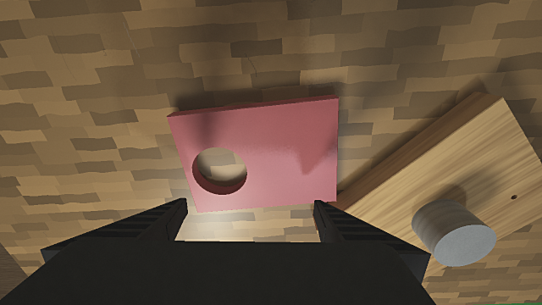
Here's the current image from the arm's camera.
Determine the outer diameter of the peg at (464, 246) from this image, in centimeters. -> 3.7
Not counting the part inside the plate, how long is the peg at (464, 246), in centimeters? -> 2.5
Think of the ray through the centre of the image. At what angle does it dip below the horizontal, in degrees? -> 65
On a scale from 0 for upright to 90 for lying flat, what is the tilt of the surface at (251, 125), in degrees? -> 90
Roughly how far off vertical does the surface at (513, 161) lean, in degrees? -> 90
